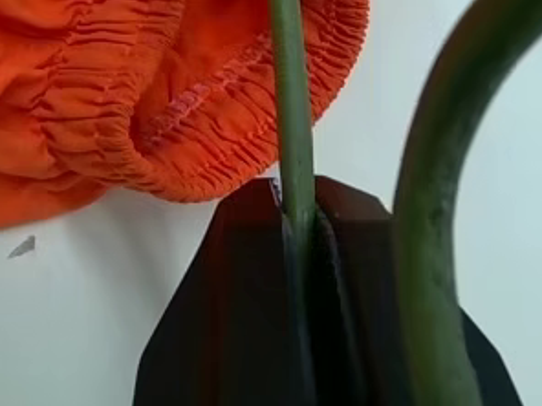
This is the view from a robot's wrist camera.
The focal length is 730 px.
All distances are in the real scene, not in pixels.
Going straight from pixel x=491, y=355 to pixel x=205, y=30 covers 9.7 centimetres.
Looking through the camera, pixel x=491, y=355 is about 6.8 centimetres away.
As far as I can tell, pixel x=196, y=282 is 7.4 centimetres from the camera.
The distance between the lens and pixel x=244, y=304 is 6.8 centimetres.
